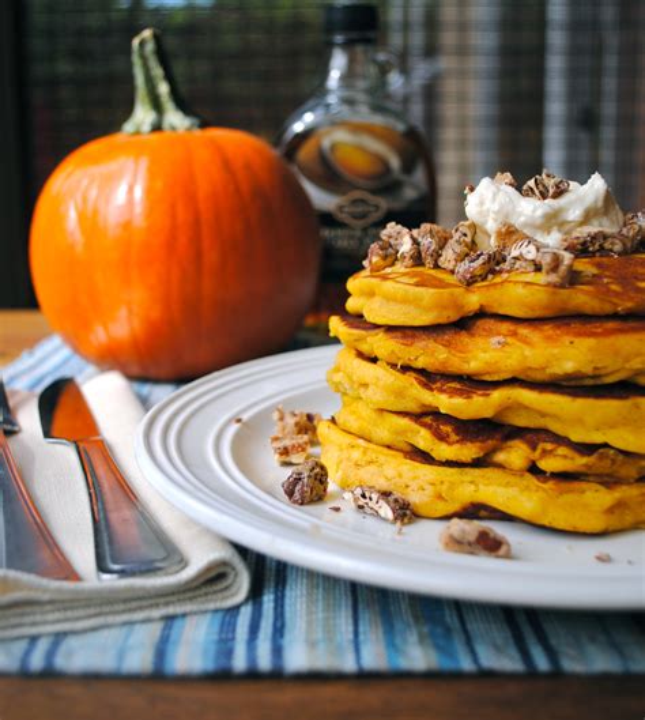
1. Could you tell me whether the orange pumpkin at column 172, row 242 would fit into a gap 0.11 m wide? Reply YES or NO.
NO
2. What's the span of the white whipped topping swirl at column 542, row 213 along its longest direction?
0.060 m
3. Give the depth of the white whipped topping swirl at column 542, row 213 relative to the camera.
0.562 m
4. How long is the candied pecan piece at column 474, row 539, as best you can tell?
0.024 m
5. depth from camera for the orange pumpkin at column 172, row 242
0.755 m
